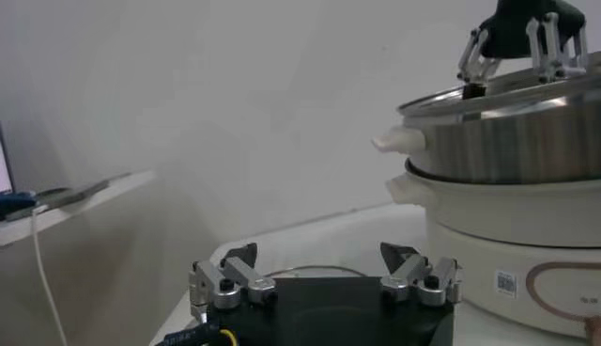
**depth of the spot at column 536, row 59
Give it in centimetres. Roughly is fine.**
26

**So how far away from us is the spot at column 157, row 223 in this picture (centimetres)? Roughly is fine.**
74

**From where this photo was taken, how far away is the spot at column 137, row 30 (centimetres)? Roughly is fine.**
64

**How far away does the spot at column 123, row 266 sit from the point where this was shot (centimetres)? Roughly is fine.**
77

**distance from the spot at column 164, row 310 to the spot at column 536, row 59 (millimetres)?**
889

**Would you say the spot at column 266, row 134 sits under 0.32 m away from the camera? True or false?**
false

